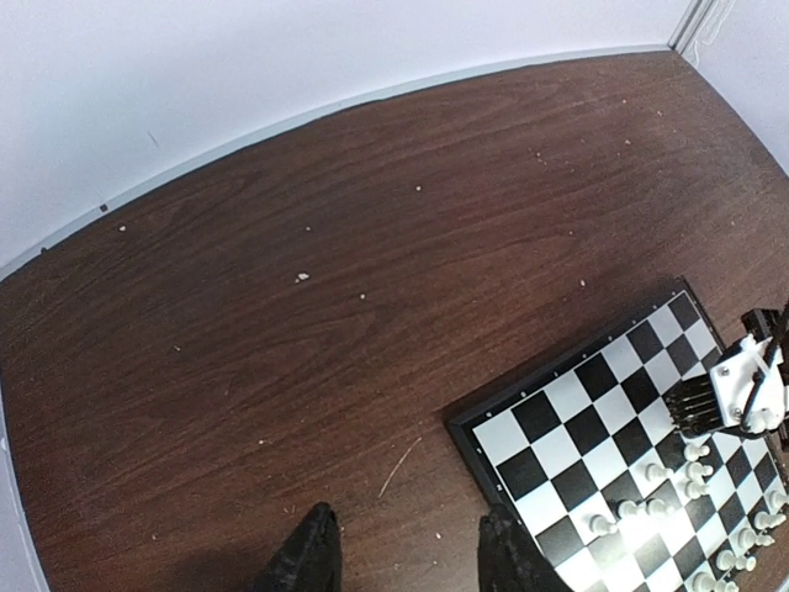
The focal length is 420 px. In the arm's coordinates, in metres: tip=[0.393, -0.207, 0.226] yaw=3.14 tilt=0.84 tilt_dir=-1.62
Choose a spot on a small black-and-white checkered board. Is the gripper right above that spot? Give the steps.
Small black-and-white checkered board: at (560, 447)
Going straight down, the gripper lands at: (395, 493)
Offset right in the picture: about 0.125 m
Offset up in the picture: about 0.031 m
Picture right, in the arm's axes = (cos(yaw), sin(yaw)) = (cos(3.14), sin(3.14)) = (-1.000, 0.002)
Picture up, in the arm's axes = (-sin(yaw), cos(yaw)) = (-0.002, -1.000)
Move = offset right * picture right + offset up * picture up = 0.125 * (-1.000, 0.002) + 0.031 * (-0.002, -1.000) = (-0.125, -0.031) m
Target = tip + move = (0.393, -0.207) + (-0.125, -0.031) = (0.268, -0.238) m
Length of the move = sqrt((-0.125)^2 + (-0.031)^2) = 0.129 m
Lined up (within 0.02 m)? 0.129 >= 0.02, so no
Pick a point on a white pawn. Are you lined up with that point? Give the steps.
White pawn: at (694, 453)
Going straight down, the gripper lands at: (395, 493)
Offset right in the picture: about 0.257 m
Offset up in the picture: about 0.012 m
Picture right, in the arm's axes = (cos(yaw), sin(yaw)) = (cos(3.14), sin(3.14)) = (-1.000, 0.002)
Picture up, in the arm's axes = (-sin(yaw), cos(yaw)) = (-0.002, -1.000)
Move = offset right * picture right + offset up * picture up = 0.257 * (-1.000, 0.002) + 0.012 * (-0.002, -1.000) = (-0.257, -0.011) m
Target = tip + move = (0.393, -0.207) + (-0.257, -0.011) = (0.136, -0.218) m
Length of the move = sqrt((-0.257)^2 + (-0.011)^2) = 0.257 m
Lined up (within 0.02 m)? 0.257 >= 0.02, so no
